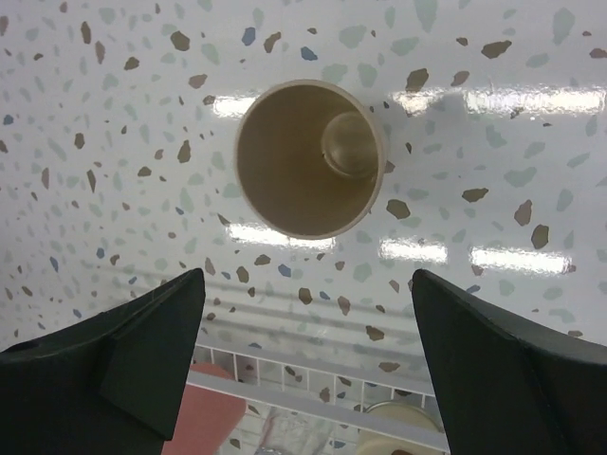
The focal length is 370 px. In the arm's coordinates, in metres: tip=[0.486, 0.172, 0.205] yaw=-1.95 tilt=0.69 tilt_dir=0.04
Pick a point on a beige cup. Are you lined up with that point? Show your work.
Beige cup: at (310, 147)
Going straight down, the gripper lands at: (380, 201)
Error right in the picture ≈ -0.054 m
Error up in the picture ≈ 0.046 m
Picture right, in the arm's axes = (cos(yaw), sin(yaw)) = (cos(-1.95), sin(-1.95)) = (-0.370, -0.929)
Picture up, in the arm's axes = (-sin(yaw), cos(yaw)) = (0.929, -0.370)
Move = error right × picture right + error up × picture up = -0.054 × (-0.370, -0.929) + 0.046 × (0.929, -0.370) = (0.063, 0.033) m
New position = tip + move = (0.486, 0.172) + (0.063, 0.033) = (0.549, 0.205) m
Length of the move = √(0.063² + 0.033²) = 0.071 m
Lined up (within 0.02 m)? 0.071 ≥ 0.02, so no
